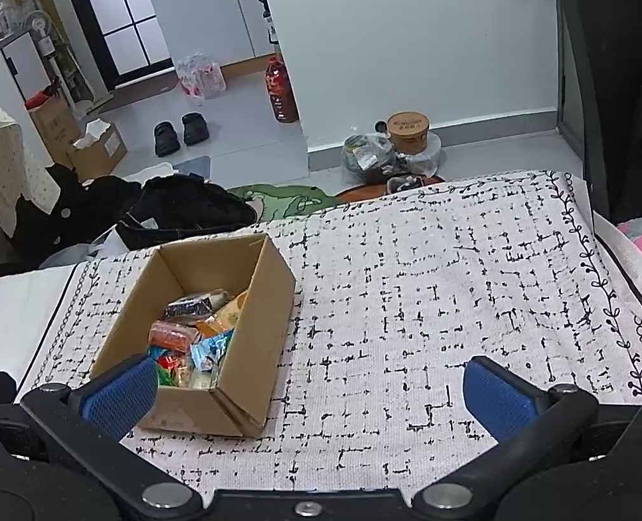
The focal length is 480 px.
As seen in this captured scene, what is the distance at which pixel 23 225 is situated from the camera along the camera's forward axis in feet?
4.587

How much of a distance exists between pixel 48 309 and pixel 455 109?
1417mm

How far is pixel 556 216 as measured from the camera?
548 millimetres

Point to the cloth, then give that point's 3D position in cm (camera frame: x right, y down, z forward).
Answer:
(455, 302), at (15.0, 4.7, 51.7)

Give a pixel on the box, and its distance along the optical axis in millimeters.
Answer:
(270, 321), 496 millimeters

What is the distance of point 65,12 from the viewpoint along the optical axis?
106.40 inches

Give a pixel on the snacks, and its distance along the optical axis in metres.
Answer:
(191, 336), 0.515 metres

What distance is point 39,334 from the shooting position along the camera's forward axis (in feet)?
2.140

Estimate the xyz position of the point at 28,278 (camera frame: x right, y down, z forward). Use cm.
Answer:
(-54.4, 3.8, 76.9)

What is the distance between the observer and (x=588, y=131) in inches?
19.39

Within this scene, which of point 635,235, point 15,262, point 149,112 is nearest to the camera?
point 635,235

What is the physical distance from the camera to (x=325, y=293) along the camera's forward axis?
0.583 metres

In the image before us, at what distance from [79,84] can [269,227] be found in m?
3.077

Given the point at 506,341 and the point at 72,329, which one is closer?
the point at 506,341

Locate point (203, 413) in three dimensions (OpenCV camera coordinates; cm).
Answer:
(-10.8, 14.2, 41.5)

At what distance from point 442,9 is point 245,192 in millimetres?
933

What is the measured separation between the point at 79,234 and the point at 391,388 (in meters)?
1.467

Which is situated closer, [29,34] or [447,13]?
[447,13]

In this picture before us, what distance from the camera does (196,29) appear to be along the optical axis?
8.129 feet

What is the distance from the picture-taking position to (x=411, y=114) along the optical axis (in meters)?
1.509
